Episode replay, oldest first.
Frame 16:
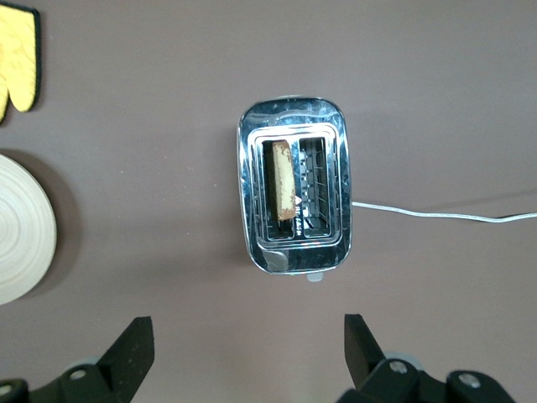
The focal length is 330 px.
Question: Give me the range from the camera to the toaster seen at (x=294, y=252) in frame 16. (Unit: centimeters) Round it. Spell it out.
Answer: forty-six centimetres

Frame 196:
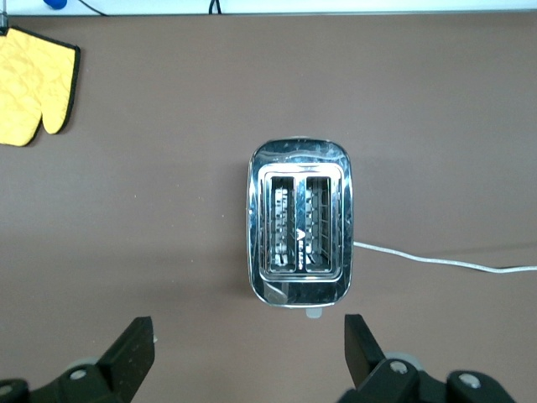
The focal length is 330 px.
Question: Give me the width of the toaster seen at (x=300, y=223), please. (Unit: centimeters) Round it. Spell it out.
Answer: sixteen centimetres

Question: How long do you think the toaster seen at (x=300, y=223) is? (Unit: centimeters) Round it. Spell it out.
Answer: twenty-five centimetres

